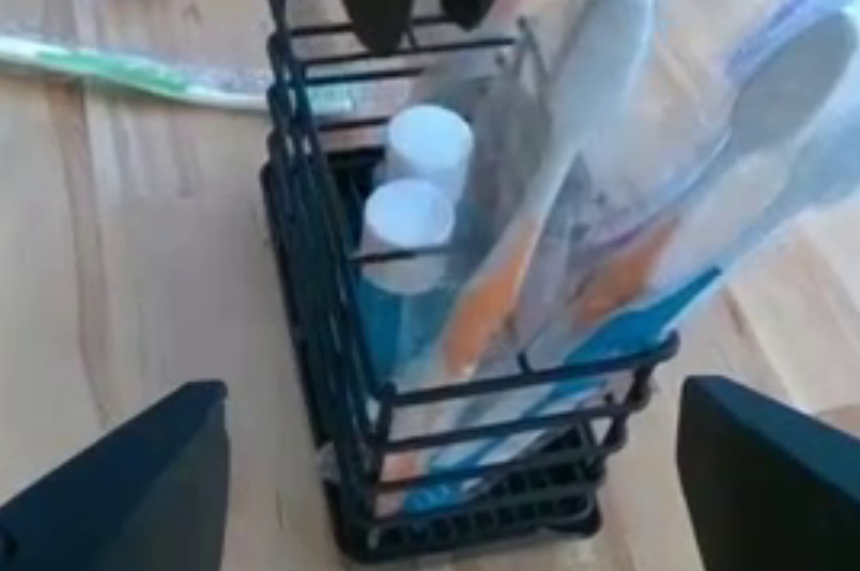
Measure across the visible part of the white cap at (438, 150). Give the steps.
True span ≈ 2.3 cm
Opposite edges: (385, 134), (467, 160)
Apparent span = √((467 − 385)² + (160 − 134)²) = 86 px
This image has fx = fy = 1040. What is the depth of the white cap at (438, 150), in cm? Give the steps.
Distance = focal length × true span ÷ apparent span = 1040 × 2.3 ÷ 86 = 27.8 cm
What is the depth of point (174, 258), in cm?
37.1
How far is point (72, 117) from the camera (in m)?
0.41
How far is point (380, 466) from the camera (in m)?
0.26
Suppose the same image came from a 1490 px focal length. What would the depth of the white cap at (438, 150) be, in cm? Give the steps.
Distance = focal length × true span ÷ apparent span = 1490 × 2.3 ÷ 86 = 39.8 cm
